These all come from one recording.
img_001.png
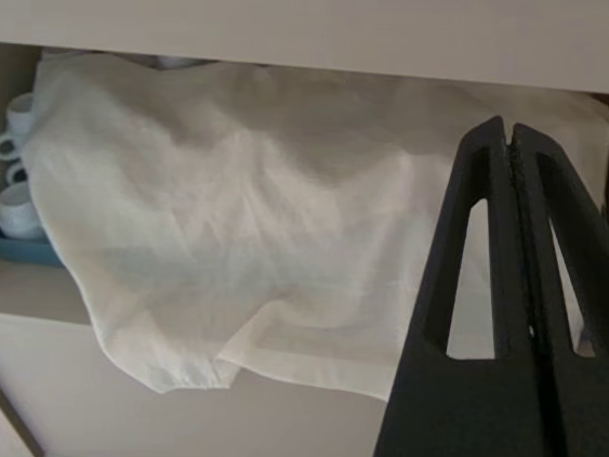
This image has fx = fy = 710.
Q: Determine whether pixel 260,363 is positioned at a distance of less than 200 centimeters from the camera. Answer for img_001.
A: Yes.
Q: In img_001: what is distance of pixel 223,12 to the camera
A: 56.2 centimeters.
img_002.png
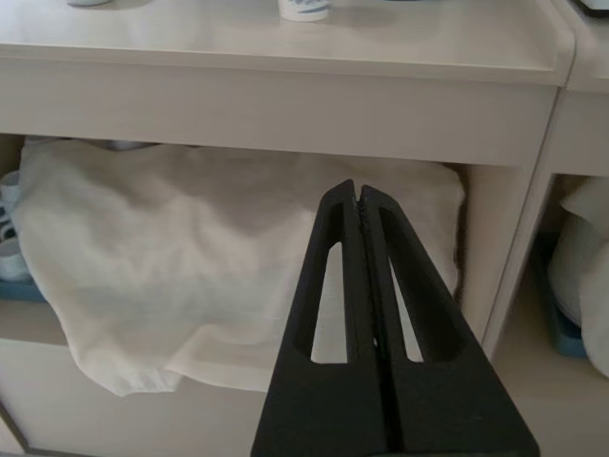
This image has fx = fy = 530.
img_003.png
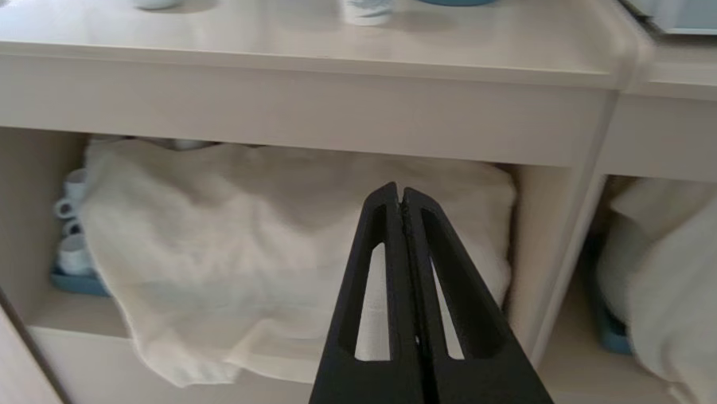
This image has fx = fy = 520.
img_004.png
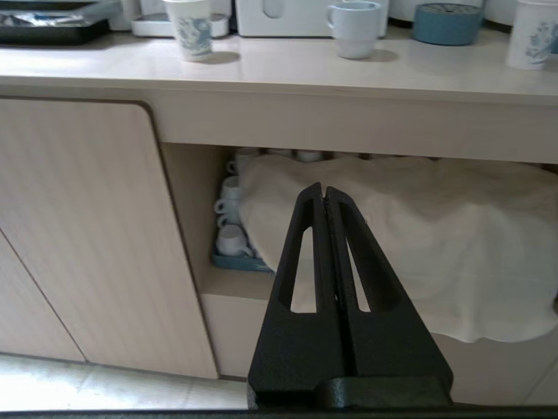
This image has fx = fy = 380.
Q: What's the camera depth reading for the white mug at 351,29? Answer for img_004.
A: 59.0 centimeters from the camera.
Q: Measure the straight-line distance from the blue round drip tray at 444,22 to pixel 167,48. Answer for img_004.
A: ~49.4 centimeters
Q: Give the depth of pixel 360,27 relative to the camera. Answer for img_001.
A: The camera is 53.3 centimeters from pixel 360,27.
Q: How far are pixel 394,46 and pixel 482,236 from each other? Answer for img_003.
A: I get 35.6 centimeters.
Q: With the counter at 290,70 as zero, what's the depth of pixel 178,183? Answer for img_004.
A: The gap is 13.3 centimeters.
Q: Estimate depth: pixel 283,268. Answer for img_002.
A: Around 78.2 centimeters.
